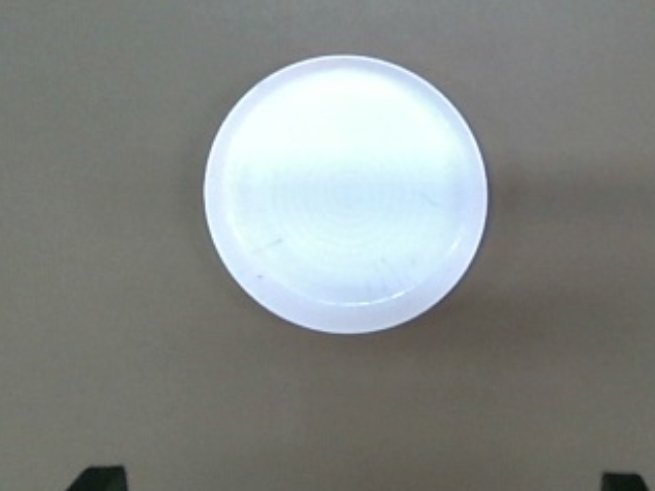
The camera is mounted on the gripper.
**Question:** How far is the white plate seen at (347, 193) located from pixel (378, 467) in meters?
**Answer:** 0.200

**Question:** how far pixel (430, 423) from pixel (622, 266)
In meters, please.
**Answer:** 0.175

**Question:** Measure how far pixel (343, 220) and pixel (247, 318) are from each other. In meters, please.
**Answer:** 0.097

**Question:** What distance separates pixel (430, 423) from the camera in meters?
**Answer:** 0.572

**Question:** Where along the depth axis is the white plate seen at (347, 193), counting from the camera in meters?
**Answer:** 0.539

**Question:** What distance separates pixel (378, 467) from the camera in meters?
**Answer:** 0.585

